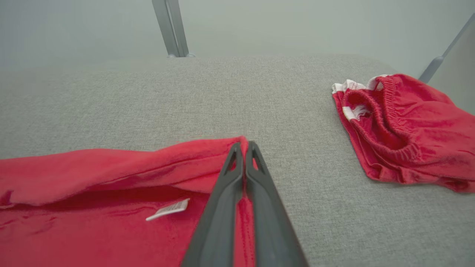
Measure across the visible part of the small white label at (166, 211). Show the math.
Actual size ~ 3.8 cm
Edges: (145, 219), (188, 203)
Size in the image = sqrt((188 - 145)**2 + (219 - 203)**2) = 46 px
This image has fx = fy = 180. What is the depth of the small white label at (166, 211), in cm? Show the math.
Distance = focal length * actual size / size in the image = 180 * 3.8 / 46 = 14.9 cm
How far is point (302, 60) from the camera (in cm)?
35.8
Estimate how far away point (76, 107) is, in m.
0.252
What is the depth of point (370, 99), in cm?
20.5
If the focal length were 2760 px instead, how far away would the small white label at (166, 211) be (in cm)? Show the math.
Distance = focal length * actual size / size in the image = 2760 * 3.8 / 46 = 228.0 cm
